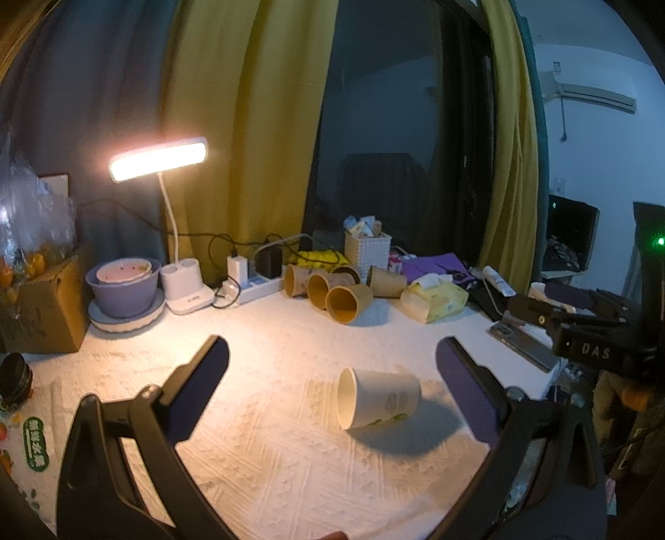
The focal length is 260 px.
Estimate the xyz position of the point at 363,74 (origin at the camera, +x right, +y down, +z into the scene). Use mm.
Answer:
(113, -666, 684)

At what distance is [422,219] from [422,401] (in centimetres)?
97.2

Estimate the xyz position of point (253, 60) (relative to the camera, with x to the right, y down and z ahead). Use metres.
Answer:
(-0.159, -0.434, 0.380)

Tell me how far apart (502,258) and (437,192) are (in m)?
0.453

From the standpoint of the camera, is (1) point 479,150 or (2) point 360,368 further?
(1) point 479,150

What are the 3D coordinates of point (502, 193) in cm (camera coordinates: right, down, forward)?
(76.9, -33.3, 91.3)

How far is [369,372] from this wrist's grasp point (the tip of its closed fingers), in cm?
13.5

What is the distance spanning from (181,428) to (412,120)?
1.134m

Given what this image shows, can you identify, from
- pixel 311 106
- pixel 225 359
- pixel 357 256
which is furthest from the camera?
pixel 357 256

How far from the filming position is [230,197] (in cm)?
50.7

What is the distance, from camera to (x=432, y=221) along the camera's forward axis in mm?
1176

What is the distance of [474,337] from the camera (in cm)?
41.7

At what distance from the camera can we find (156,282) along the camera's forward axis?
39.1 cm

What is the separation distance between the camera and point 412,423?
9.82 inches

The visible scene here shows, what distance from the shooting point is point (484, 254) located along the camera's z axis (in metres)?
1.038

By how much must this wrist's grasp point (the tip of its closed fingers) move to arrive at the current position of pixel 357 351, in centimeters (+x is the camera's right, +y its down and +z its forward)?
(4.3, 9.6, 25.5)

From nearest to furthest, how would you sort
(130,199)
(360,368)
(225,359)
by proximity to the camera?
1. (225,359)
2. (360,368)
3. (130,199)

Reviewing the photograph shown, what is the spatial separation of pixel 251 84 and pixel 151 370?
54.2 cm

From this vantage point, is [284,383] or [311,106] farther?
[311,106]

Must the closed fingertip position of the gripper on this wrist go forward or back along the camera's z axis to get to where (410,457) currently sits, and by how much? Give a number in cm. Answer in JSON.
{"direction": "forward", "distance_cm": 7.3}

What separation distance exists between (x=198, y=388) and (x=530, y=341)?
53.7cm

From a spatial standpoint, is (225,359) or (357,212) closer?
(225,359)

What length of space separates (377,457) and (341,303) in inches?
12.11

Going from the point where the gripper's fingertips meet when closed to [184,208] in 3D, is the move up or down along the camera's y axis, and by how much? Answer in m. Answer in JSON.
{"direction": "up", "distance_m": 0.153}

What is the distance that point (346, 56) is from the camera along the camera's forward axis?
24.44 inches

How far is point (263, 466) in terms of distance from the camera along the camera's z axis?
186 millimetres

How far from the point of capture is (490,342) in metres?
0.396
